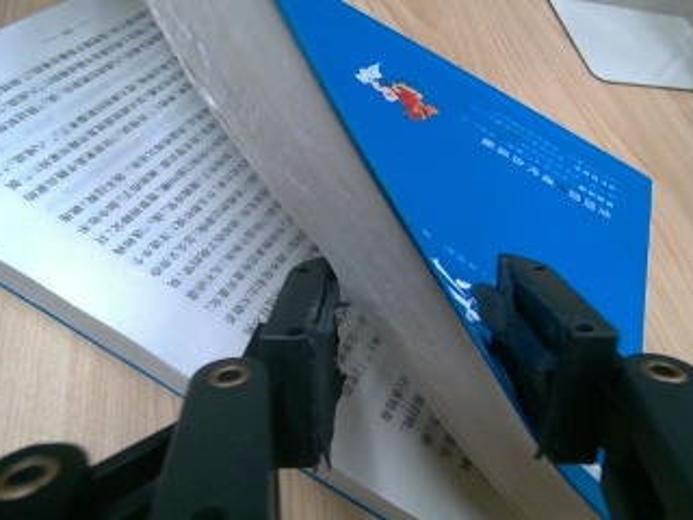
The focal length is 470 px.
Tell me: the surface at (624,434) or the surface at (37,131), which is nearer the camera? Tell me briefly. It's the surface at (624,434).
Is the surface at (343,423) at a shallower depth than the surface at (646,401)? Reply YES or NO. NO.
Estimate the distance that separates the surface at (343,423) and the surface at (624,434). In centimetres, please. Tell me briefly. Looks like 9.1 centimetres.
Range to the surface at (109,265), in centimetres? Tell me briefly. 15.0 centimetres from the camera.
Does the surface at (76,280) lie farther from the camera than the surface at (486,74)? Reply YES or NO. NO.
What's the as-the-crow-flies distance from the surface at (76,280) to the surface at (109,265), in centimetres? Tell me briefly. Close to 1.0 centimetres.
